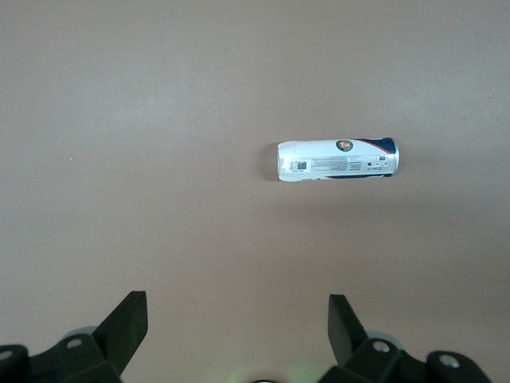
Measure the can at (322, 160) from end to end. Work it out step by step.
True size ≈ 21.3 cm
Endpoints: (278, 162), (399, 157)
Size in the image = √((399 − 278)² + (162 − 157)²) = 121 px
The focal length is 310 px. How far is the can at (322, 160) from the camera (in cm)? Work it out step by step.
Distance = focal length × true size / size in the image = 310 × 21.3 / 121 = 54.6 cm
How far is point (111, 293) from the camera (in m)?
0.674
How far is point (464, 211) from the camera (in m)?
0.636
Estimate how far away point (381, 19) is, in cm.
56.3
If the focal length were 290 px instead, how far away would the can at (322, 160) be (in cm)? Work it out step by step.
Distance = focal length × true size / size in the image = 290 × 21.3 / 121 = 51.0 cm
